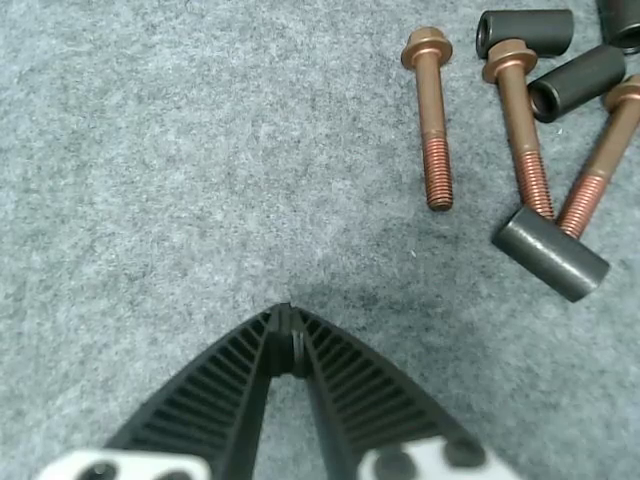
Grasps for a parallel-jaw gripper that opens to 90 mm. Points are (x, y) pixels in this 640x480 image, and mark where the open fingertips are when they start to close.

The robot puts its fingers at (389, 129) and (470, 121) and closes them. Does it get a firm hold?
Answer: Yes

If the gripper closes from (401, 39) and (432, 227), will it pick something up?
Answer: Yes

